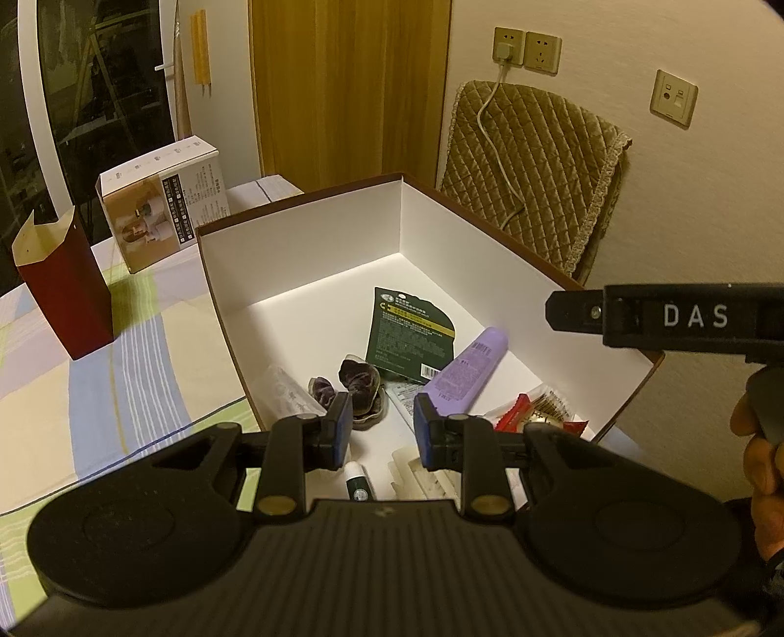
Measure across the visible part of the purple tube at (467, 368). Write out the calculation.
Physical size ≈ 3.7 cm
Endpoints: (456, 356), (484, 386)
Apparent size = √((484 − 456)² + (386 − 356)²) = 41 px
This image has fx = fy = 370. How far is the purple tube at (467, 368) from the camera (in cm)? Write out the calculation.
Depth = focal length × physical size / apparent size = 370 × 3.7 / 41 = 33.4 cm
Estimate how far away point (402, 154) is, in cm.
87.4
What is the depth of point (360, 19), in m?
0.569
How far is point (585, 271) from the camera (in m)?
0.736
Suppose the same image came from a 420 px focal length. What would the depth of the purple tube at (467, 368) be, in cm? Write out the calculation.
Depth = focal length × physical size / apparent size = 420 × 3.7 / 41 = 37.9 cm
